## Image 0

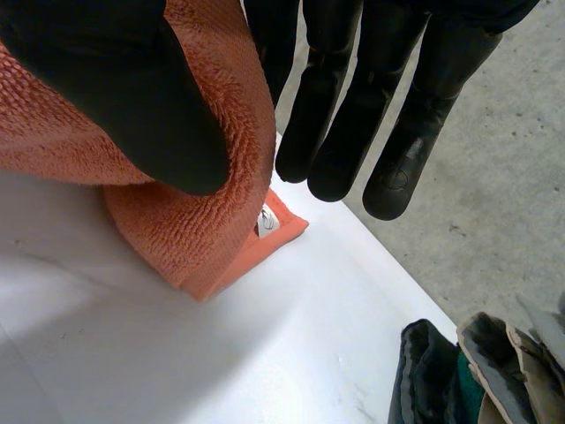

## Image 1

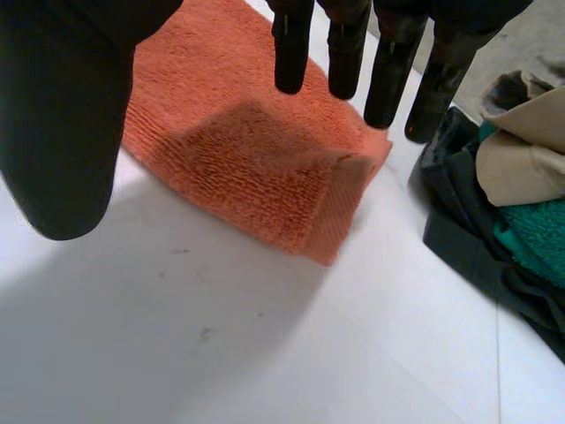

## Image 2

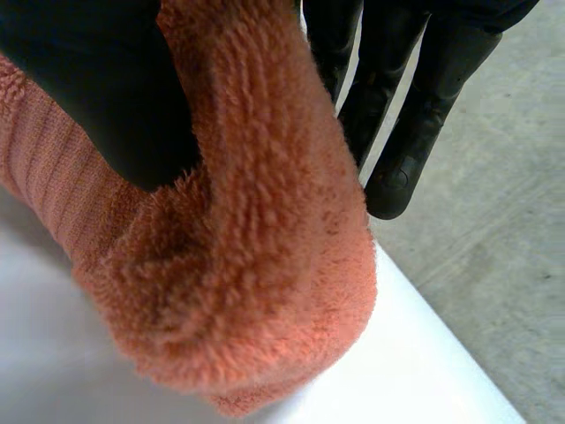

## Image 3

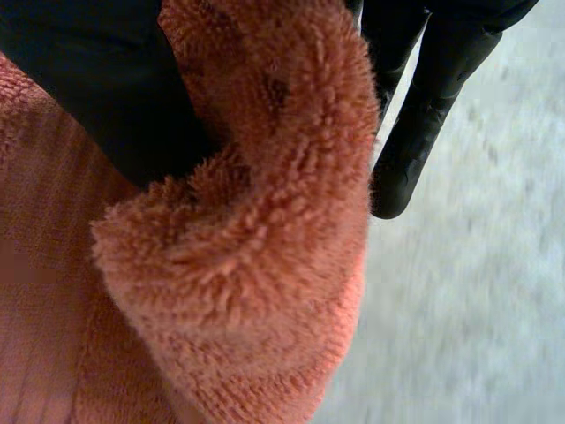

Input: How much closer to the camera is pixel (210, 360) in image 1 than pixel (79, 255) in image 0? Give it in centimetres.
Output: 5.9
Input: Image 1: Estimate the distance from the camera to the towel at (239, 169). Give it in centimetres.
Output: 17.3
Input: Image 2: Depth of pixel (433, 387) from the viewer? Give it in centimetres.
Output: 30.6
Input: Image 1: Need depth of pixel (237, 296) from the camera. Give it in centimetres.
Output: 13.9
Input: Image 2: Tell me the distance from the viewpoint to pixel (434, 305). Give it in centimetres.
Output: 55.5
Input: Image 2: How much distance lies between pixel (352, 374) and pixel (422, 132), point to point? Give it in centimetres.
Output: 17.1
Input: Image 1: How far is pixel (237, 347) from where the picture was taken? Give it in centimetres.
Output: 12.5
